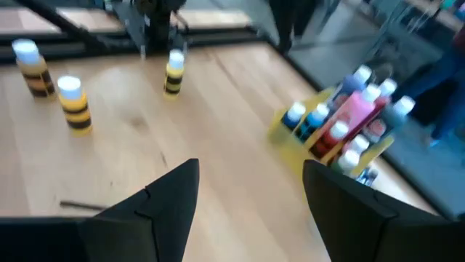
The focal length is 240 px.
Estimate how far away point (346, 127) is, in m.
0.447
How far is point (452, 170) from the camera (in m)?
2.125
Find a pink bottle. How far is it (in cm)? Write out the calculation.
Location: (357, 108)
Opposite edges: (343, 103), (361, 122)
Size in the image = sqrt((361 - 343)**2 + (122 - 103)**2) = 26 px
Real size ~ 5.3 cm
Depth = focal length * real size / size in the image = 240 * 5.3 / 26 = 48.9 cm
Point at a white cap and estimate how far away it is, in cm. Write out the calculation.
Location: (25, 46)
Opposite edges: (22, 39), (30, 64)
Size in the image = sqrt((30 - 22)**2 + (64 - 39)**2) = 26 px
Real size ~ 3.7 cm
Depth = focal length * real size / size in the image = 240 * 3.7 / 26 = 34.2 cm
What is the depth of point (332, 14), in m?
3.887
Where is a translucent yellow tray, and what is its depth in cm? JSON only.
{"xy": [293, 150], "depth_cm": 48.1}
